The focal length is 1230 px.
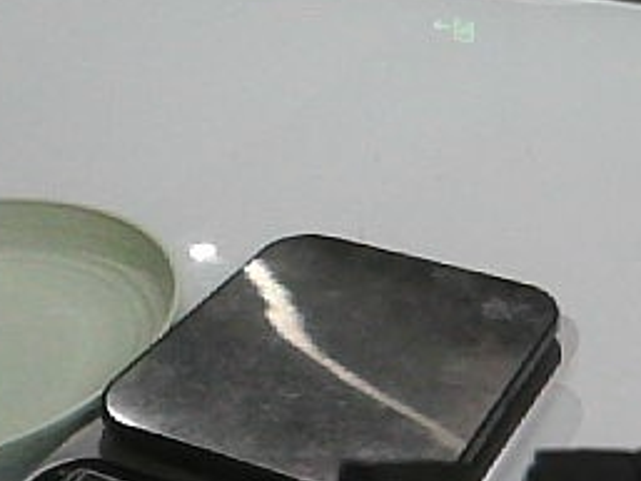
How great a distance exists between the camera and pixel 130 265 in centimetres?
58.2

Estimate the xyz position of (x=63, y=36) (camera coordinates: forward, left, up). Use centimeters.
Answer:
(88.5, 17.7, 14.3)

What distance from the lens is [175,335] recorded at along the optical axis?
0.49 m

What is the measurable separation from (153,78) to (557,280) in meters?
0.35

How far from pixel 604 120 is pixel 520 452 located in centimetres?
31.3

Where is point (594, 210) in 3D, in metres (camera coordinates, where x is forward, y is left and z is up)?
(0.631, -0.143, 0.016)

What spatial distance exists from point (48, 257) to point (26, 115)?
0.20 m

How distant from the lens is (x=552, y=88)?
76.9 centimetres

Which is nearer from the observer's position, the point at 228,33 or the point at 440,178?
the point at 440,178

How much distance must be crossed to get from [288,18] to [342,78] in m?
0.12

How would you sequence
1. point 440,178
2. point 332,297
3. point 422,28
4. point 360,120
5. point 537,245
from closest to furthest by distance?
1. point 332,297
2. point 537,245
3. point 440,178
4. point 360,120
5. point 422,28

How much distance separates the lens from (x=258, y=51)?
2.773 feet

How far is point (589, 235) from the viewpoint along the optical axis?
609 millimetres

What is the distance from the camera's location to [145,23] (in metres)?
0.90

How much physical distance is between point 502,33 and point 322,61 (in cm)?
13.1

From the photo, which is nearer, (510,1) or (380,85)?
(380,85)

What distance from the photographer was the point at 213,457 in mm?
428

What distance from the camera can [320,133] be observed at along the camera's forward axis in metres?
0.73

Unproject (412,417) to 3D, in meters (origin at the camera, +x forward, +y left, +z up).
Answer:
(0.435, -0.033, -0.063)

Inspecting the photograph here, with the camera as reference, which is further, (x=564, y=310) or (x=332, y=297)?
(x=564, y=310)

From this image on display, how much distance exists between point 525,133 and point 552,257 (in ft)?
0.46

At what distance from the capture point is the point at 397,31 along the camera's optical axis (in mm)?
866

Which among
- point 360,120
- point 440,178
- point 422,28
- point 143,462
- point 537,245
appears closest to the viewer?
point 143,462
